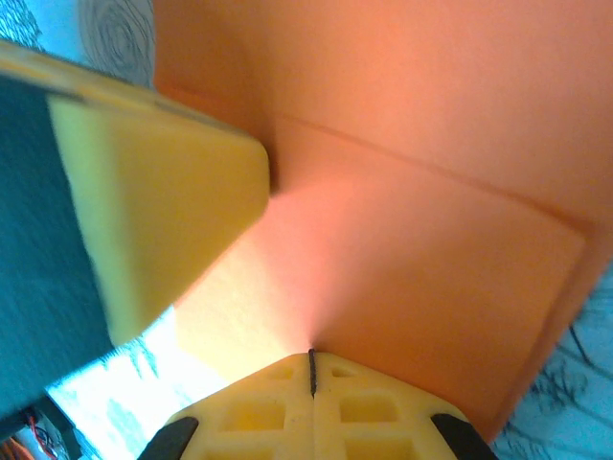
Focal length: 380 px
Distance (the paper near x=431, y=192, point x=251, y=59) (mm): 42
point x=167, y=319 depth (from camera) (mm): 136
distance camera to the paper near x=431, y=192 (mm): 61
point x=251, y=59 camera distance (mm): 72
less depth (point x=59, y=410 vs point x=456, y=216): point x=456, y=216
